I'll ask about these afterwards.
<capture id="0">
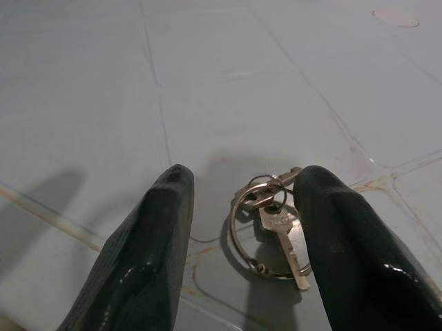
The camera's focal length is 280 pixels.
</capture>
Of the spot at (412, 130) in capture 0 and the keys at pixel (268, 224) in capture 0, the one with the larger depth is the spot at (412, 130) in capture 0.
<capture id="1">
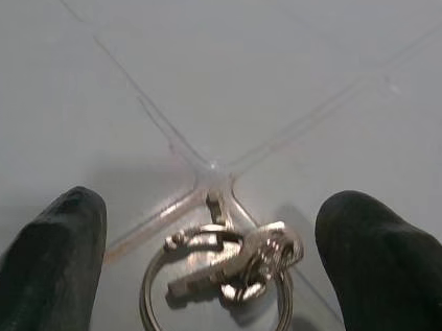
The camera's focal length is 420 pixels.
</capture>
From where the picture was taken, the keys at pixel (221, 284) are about 0.12 metres away.
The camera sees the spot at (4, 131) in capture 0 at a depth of 0.15 metres.
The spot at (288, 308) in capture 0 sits 0.10 metres from the camera.
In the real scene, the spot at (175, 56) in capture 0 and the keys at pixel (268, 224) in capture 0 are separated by 0.15 metres, point to point.
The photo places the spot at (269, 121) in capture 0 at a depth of 0.17 metres.
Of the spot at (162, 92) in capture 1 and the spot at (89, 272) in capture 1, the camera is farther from the spot at (162, 92) in capture 1.
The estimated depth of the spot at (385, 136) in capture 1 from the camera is 0.18 metres.
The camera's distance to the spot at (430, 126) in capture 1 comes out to 0.19 metres.
